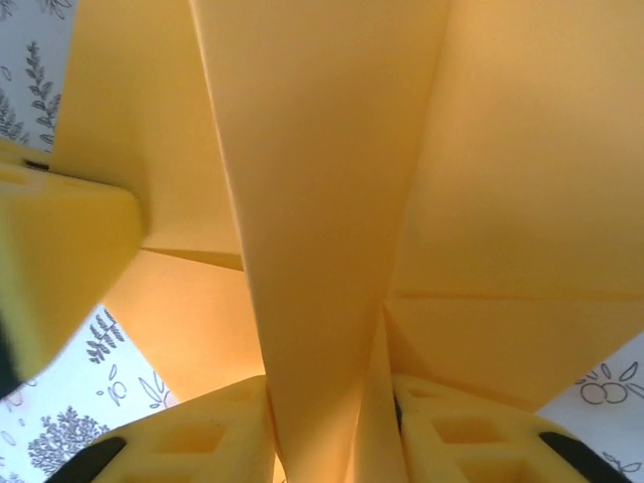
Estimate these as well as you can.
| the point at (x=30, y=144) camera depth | 129 mm |
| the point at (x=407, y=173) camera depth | 85 mm |
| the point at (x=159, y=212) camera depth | 91 mm |
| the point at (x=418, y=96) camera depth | 80 mm |
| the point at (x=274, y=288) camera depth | 86 mm |
